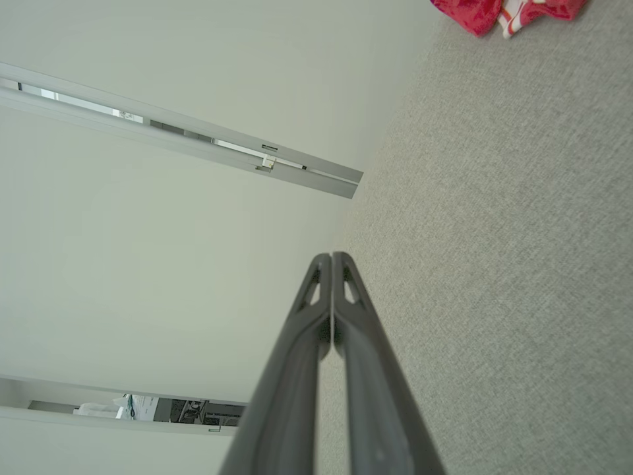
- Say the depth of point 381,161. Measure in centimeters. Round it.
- 42cm.
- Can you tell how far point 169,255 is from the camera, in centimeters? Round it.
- 90cm.
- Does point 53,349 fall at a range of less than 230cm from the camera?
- Yes.
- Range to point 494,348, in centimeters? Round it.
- 18cm.
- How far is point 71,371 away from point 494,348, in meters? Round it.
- 1.44m.
